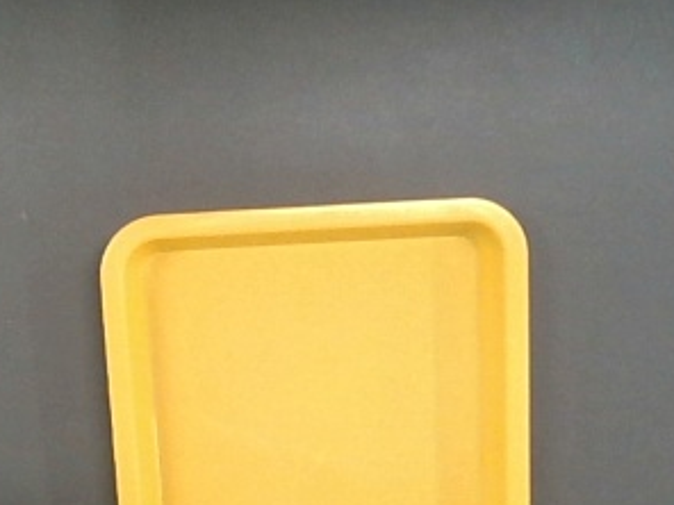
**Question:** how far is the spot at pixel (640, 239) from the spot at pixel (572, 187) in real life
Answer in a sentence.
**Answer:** Taking depth into account, the spot at pixel (572, 187) and the spot at pixel (640, 239) are 2.3 in apart.

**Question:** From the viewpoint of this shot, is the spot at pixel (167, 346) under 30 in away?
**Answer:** yes

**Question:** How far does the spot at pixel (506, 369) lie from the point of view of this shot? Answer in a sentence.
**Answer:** In camera coordinates, the spot at pixel (506, 369) has a depth of 22.6 in.

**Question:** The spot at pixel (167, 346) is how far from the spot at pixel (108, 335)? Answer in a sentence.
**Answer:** The vector from the spot at pixel (108, 335) to the spot at pixel (167, 346) has a length of 1.8 in.

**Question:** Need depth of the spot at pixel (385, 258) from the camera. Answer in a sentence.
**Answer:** Measured from the camera, the spot at pixel (385, 258) is 23.0 in away.

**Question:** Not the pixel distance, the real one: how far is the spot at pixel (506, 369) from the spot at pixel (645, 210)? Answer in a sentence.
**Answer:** The vector from the spot at pixel (506, 369) to the spot at pixel (645, 210) has a length of 5.5 in.

